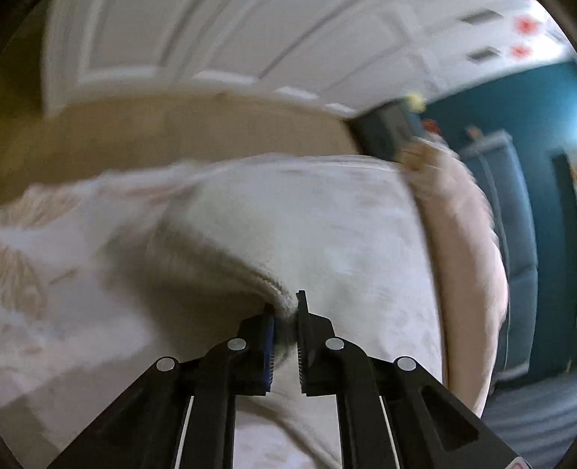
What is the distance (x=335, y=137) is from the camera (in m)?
1.233

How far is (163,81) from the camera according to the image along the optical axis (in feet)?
1.912

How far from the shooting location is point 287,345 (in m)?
0.107

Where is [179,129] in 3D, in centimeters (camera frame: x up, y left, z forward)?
(33.0, 34.0, 61.7)

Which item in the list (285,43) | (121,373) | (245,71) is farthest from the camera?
(245,71)

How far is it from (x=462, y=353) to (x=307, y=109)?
50.82 inches

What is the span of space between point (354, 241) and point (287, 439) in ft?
0.772

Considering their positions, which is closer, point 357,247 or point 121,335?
point 121,335

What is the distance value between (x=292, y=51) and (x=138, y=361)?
3.109 feet

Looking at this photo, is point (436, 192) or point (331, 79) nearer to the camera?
point (436, 192)

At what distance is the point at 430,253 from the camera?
534 millimetres

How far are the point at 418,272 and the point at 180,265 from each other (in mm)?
463

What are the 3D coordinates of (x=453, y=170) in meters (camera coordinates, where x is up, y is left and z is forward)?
(0.179, -0.450, 0.501)

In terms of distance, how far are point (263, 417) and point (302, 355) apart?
125mm

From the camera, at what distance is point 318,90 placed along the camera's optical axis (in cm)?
99.2

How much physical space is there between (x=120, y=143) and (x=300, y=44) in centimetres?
68.2

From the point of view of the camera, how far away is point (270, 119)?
35.62 inches

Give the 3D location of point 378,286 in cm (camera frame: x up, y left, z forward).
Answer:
(-7.1, -12.5, 29.9)

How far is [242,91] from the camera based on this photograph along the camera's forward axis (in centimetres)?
83.3

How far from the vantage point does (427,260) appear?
19.71 inches

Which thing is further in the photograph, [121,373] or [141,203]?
[141,203]

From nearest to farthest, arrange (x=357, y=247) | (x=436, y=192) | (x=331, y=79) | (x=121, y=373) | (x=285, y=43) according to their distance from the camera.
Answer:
1. (x=121, y=373)
2. (x=357, y=247)
3. (x=436, y=192)
4. (x=285, y=43)
5. (x=331, y=79)

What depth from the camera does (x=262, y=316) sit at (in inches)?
3.79
